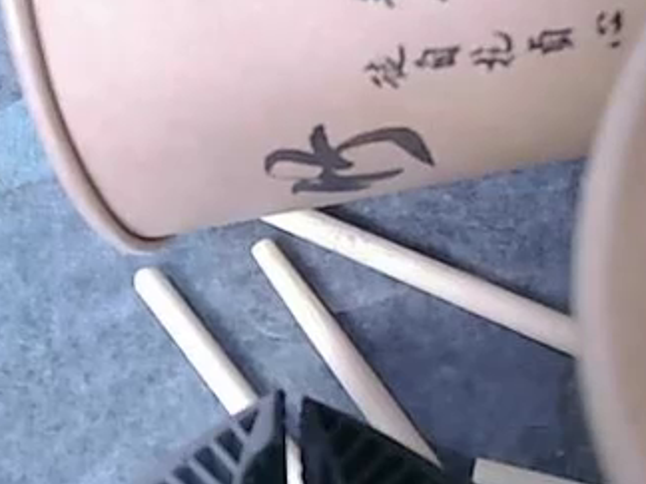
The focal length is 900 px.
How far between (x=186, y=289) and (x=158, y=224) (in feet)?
0.134

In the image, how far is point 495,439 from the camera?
5.84 inches

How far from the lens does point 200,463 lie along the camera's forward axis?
0.112 metres

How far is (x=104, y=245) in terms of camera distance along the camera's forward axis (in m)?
0.175

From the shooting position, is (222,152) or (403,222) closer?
(222,152)

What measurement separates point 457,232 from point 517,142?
0.043m

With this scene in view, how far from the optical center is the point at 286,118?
0.370 ft

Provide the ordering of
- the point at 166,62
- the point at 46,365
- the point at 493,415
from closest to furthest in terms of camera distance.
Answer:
the point at 166,62 < the point at 493,415 < the point at 46,365

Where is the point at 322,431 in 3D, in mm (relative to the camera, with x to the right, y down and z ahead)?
(0, 25, 119)

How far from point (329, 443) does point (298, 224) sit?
0.183 feet

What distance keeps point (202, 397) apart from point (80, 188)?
0.184 feet

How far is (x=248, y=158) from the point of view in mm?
117

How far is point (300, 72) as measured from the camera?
10.9 cm

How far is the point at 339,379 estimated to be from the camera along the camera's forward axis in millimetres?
155

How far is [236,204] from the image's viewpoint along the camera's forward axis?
128 millimetres

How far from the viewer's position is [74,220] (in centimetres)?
17.8

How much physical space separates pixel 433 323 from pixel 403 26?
0.212 feet

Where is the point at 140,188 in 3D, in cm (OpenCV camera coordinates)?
(-2.4, -0.7, 12.2)

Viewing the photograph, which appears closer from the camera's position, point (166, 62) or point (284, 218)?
point (166, 62)

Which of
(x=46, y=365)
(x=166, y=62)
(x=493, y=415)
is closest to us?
(x=166, y=62)

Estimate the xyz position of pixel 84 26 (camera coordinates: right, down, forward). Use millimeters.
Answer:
(-28, -25, 109)

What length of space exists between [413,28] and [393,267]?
0.060 meters
